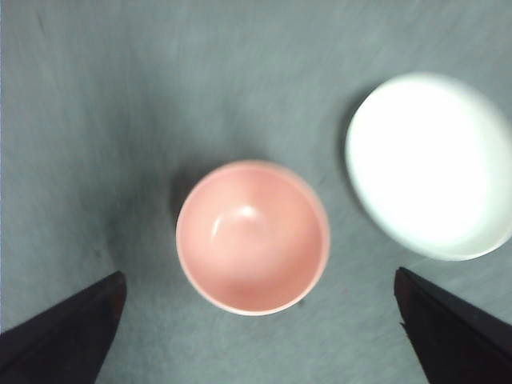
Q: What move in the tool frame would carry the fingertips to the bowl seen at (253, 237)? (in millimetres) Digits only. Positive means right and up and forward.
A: -9, -89, 201
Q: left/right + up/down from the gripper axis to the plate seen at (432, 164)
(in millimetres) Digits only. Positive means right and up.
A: 186, -41
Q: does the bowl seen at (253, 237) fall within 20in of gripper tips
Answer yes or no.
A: yes
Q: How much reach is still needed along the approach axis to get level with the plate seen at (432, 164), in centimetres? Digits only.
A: 28.2
